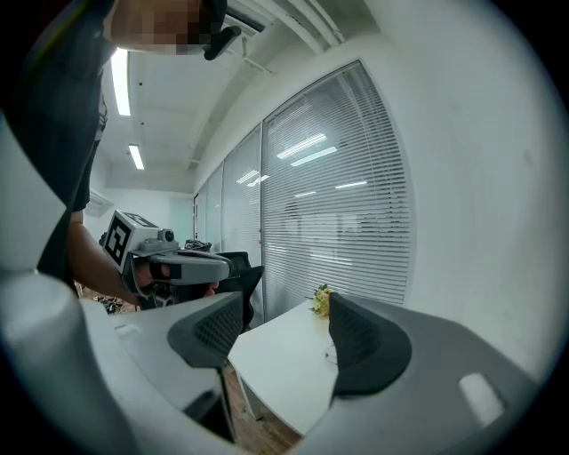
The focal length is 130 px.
Which is the closer of the two, the spot at pixel (169, 182) or the spot at pixel (356, 135)?
(A) the spot at pixel (169, 182)
(B) the spot at pixel (356, 135)

B

Identify whichever of the spot at pixel (225, 164) and the spot at pixel (159, 221) lies farther from the camera.
(A) the spot at pixel (225, 164)
(B) the spot at pixel (159, 221)

B

How much distance separates the camera from the spot at pixel (368, 126)?
(A) 1279 millimetres
(B) 591 millimetres

B

